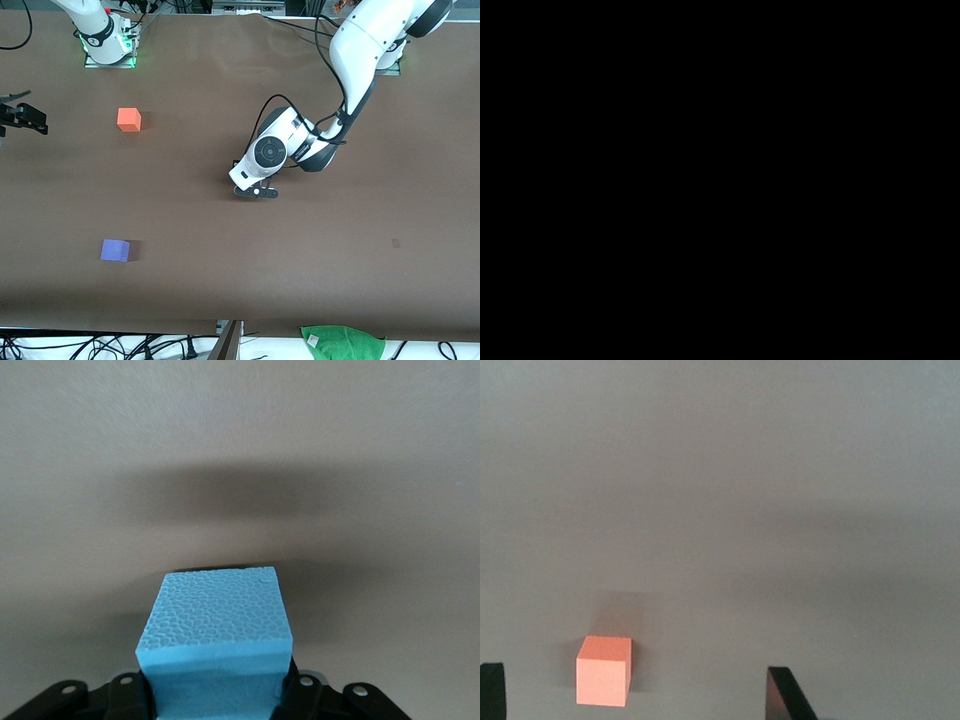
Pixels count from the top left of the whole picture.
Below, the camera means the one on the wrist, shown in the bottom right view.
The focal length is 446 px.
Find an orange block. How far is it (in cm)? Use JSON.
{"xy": [605, 671], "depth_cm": 53.4}
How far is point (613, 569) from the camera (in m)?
0.565
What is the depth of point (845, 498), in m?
0.537
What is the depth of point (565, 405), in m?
0.520
